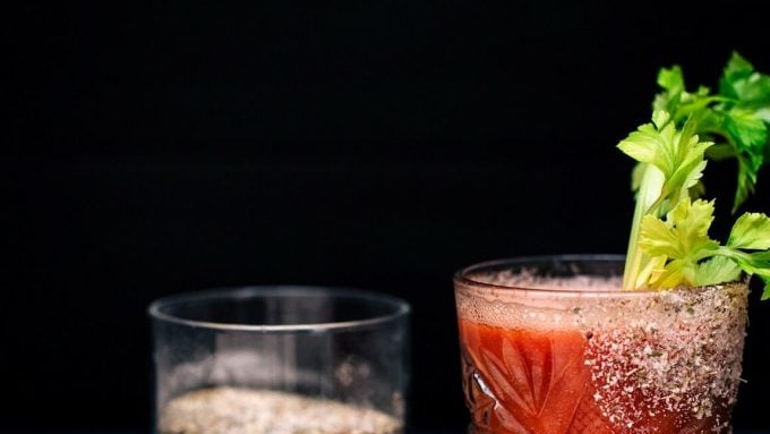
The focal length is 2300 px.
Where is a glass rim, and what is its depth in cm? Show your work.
Location: (546, 291)
Opposite edges: (455, 273), (743, 284)
Size in the image = √((743 − 455)² + (284 − 273)²) = 288 px
Actual size ≈ 8.6 cm
Distance from the camera = focal length × actual size / size in the image = 2300 × 8.6 / 288 = 68.7 cm
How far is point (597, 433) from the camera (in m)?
0.657
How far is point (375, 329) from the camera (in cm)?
73.4
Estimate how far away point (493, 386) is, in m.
0.673
